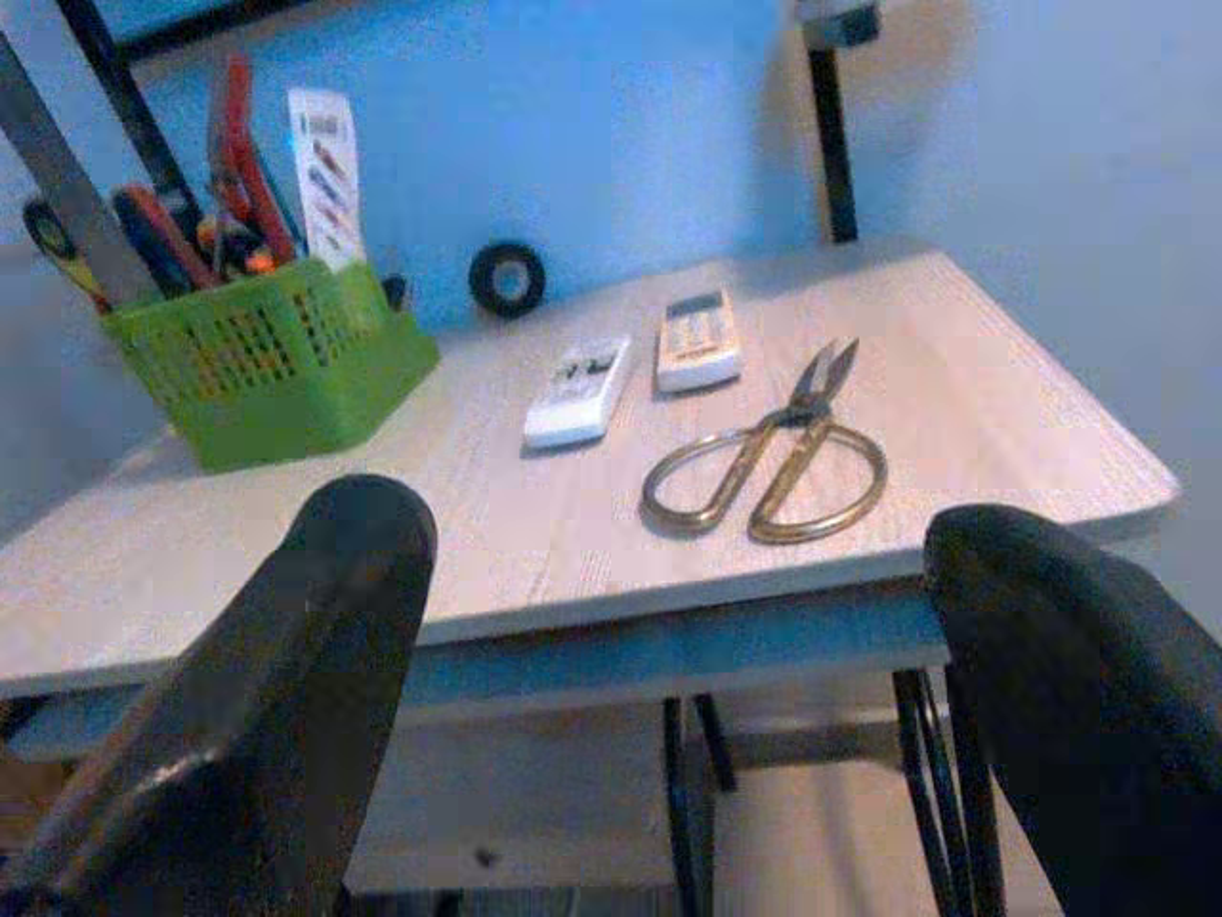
<question>Where, right or left, would the green basket @ (270, 365) be in a top-bottom flipped copy of the picture?</question>
<answer>left</answer>
<question>In photo terms, if a rope tied to the green basket @ (270, 365) is pulled leftwards, does the green basket @ (270, 365) move toward the centre or away from the centre?</question>
<answer>away from the centre</answer>
